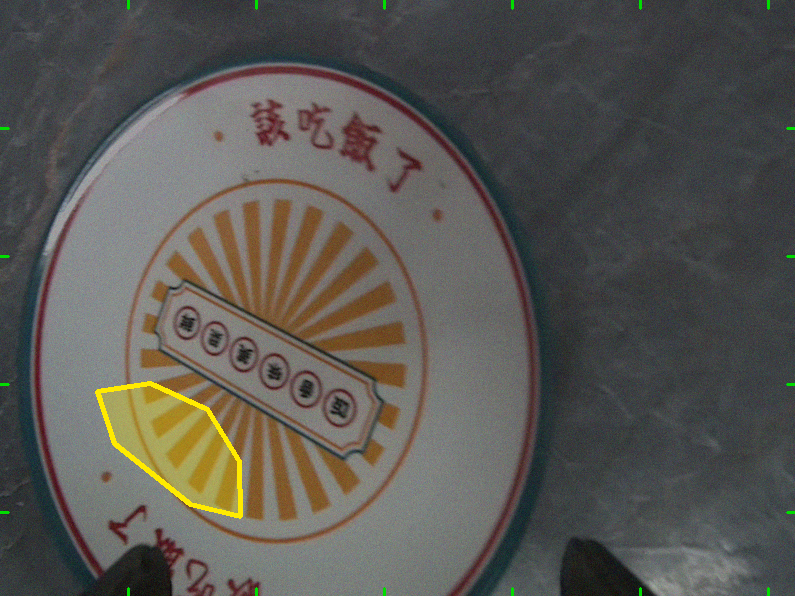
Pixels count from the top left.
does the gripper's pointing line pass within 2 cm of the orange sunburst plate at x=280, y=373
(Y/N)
N
